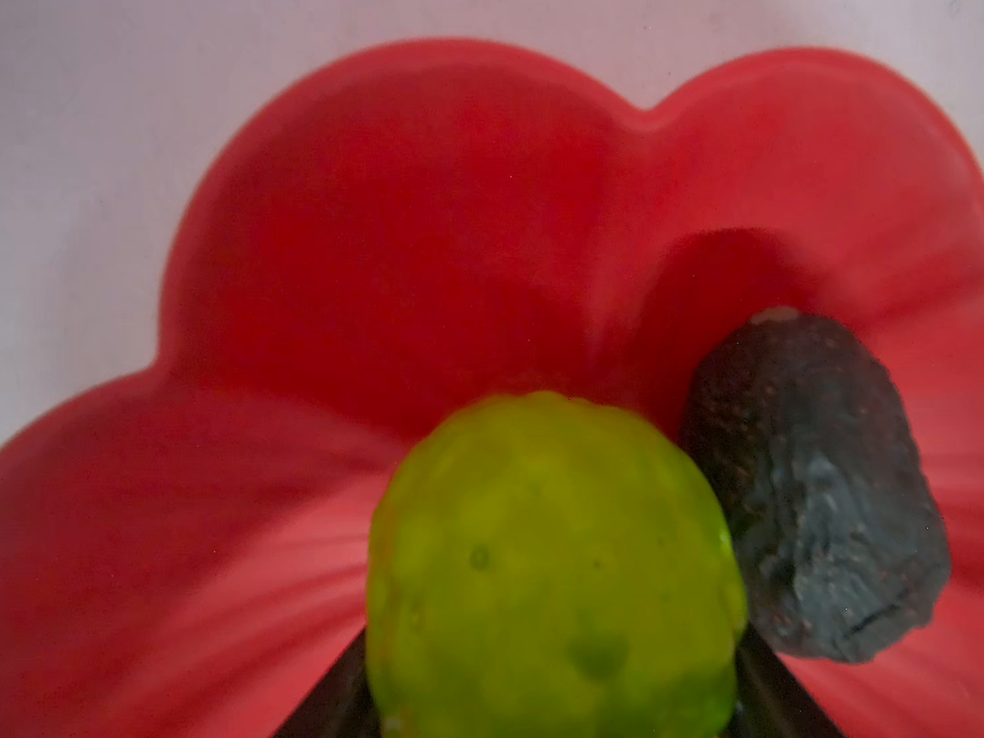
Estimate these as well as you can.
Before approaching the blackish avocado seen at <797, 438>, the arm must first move 53 mm right and 34 mm up.
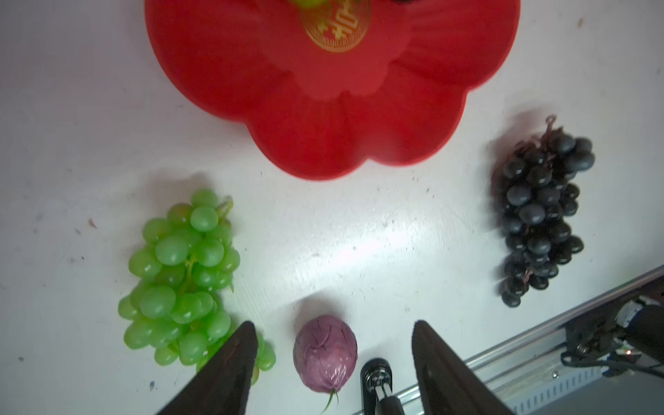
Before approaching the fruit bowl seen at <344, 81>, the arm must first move 11 mm right and 86 mm up.
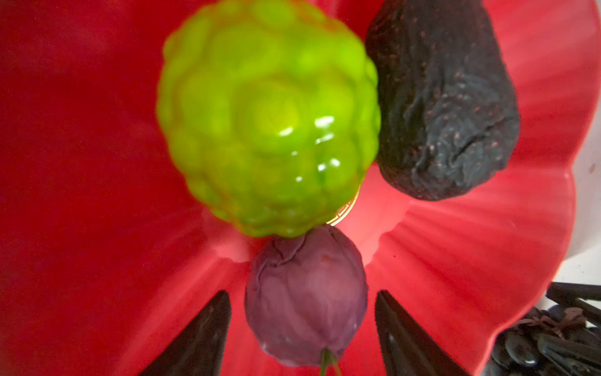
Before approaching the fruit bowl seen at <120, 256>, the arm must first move 76 mm left and 23 mm up.
